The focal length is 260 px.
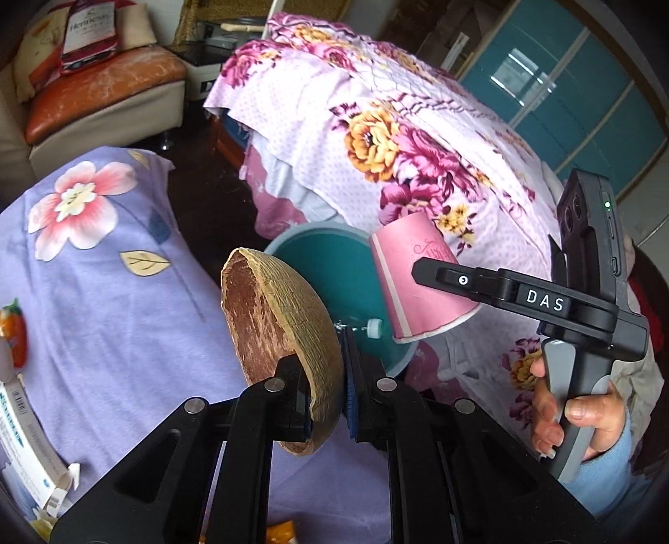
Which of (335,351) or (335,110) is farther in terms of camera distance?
(335,110)

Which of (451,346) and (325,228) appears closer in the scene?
(325,228)

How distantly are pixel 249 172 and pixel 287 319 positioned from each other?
612mm

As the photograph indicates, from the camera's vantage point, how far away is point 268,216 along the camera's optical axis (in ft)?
1.889

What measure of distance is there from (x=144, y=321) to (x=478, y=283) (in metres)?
0.243

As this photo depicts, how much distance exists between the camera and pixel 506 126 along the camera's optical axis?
1213mm

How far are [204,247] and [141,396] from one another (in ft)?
2.298

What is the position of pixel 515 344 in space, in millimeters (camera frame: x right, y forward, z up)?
(331, 351, -126)

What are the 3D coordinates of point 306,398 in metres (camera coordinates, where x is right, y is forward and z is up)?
(-0.007, 0.078, -0.042)

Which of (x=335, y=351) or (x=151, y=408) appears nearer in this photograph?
(x=335, y=351)

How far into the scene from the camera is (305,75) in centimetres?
37.8

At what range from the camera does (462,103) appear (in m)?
0.736

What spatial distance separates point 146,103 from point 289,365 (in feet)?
3.252

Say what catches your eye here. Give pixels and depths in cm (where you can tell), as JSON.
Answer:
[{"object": "sofa", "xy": [105, 84]}, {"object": "curved melon rind", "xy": [276, 318]}, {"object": "teal bin", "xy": [330, 260], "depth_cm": 42.3}, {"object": "lilac flowered cloth", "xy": [105, 272]}, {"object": "pink flowered cover", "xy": [397, 138], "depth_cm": 35.4}, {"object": "cup", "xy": [409, 303], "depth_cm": 17.3}]

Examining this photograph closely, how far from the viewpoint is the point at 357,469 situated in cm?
17.6

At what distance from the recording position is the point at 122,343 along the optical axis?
0.509 ft

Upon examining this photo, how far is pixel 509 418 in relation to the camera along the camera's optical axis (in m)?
0.404

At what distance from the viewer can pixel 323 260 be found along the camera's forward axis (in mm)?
421
